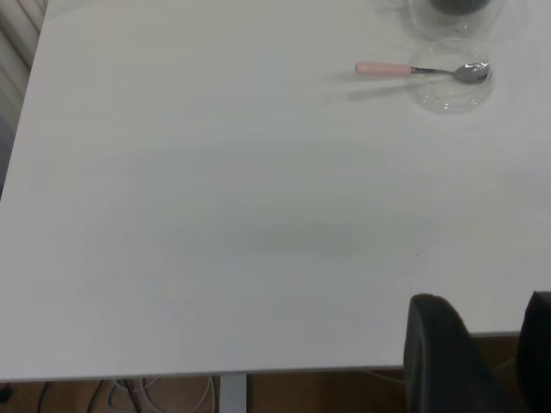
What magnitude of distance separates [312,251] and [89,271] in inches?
8.37

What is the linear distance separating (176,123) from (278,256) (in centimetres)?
19.0

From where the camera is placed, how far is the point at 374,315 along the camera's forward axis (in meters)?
0.465

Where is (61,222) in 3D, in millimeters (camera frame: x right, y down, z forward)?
(-219, 10, 529)

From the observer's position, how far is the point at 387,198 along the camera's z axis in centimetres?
51.1

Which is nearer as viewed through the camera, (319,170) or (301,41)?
(319,170)

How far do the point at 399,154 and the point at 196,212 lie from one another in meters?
0.211

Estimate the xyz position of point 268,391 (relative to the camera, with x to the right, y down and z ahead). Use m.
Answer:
(-0.030, 0.394, 1.160)

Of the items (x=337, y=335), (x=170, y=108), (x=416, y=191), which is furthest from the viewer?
(x=170, y=108)

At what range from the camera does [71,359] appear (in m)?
0.471

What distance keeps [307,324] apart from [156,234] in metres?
0.172

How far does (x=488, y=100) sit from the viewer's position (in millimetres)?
547

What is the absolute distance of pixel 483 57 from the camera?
1.860ft

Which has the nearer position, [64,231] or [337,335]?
[337,335]

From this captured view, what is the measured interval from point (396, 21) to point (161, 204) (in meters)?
0.333

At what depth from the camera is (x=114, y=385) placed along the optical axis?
1.244 metres

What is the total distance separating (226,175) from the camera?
0.536m

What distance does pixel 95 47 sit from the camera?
2.039 ft

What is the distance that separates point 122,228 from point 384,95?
0.992 ft

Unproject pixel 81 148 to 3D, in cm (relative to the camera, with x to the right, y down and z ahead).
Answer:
(-21.3, -6.8, 56.4)

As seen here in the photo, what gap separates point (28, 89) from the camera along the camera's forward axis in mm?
604

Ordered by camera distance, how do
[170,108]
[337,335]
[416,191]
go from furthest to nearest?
1. [170,108]
2. [416,191]
3. [337,335]

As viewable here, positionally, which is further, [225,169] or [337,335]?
[225,169]
